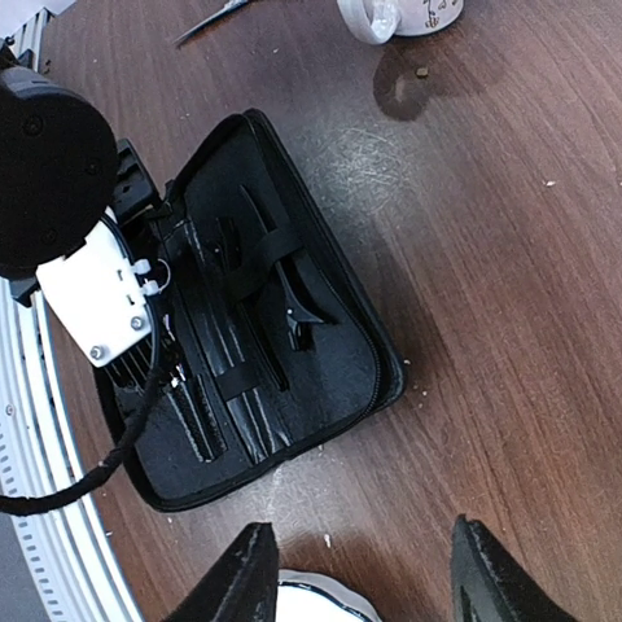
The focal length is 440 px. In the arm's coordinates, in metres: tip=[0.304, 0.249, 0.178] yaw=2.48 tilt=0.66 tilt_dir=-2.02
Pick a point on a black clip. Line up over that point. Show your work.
Black clip: pixel (292, 305)
Going straight down, the gripper lands at: (408, 461)
Offset right in the image ≈ -0.060 m
Offset up in the image ≈ 0.090 m
Image right, in the arm's axes = (cos(yaw), sin(yaw)) = (cos(2.48), sin(2.48)) = (-0.789, 0.614)
Image up, in the arm's axes = (-sin(yaw), cos(yaw)) = (-0.614, -0.789)
Move = offset right · image right + offset up · image up = -0.060 · (-0.789, 0.614) + 0.090 · (-0.614, -0.789) = (-0.008, -0.108) m
New position = tip + move = (0.304, 0.249) + (-0.008, -0.108) = (0.296, 0.141) m
Length of the move = √((-0.008)² + (-0.108)²) = 0.108 m
Lined up before the move (within 0.02 m)? 0.108 ≥ 0.02, so no
